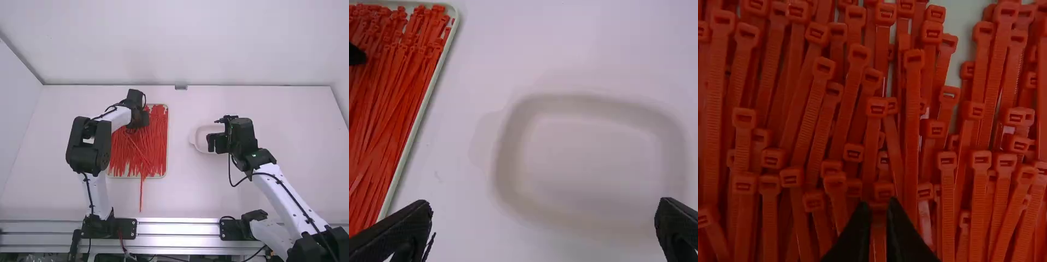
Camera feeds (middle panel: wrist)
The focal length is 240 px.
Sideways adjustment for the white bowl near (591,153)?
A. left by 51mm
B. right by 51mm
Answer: B
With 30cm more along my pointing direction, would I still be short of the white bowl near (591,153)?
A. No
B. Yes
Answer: A
